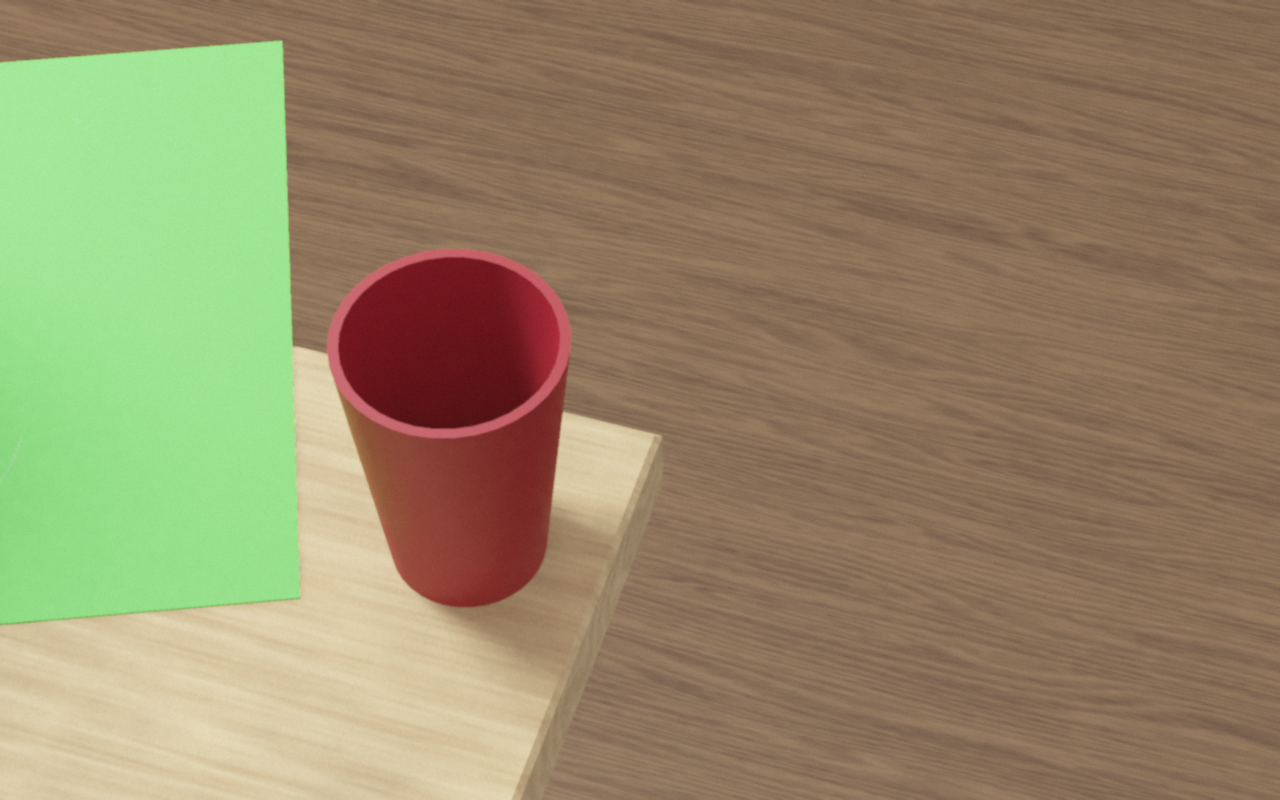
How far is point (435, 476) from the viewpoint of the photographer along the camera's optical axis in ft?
2.61

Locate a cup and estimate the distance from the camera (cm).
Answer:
[456,374], 85.0 cm

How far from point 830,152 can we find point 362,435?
1.07 m

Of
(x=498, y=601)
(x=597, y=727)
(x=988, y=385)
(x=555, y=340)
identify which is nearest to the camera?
(x=555, y=340)

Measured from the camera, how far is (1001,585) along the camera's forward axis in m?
1.63

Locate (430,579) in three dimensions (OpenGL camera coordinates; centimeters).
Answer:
(-6.1, -5.2, -84.8)

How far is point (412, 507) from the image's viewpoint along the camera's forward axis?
2.668 feet

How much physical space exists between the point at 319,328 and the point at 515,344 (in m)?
0.93

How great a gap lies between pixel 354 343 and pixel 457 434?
0.174ft

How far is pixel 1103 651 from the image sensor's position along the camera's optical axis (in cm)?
160.1

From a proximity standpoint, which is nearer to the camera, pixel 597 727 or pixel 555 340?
pixel 555 340

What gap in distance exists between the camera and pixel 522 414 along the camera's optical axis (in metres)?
0.78

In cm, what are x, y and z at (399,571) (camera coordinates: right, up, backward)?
(-7.1, -5.1, -86.2)

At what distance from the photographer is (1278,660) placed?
1.60m

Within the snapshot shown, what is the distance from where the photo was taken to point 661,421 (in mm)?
1702

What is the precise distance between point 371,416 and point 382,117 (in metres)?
1.09

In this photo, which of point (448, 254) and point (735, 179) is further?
point (735, 179)

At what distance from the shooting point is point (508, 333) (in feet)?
2.73
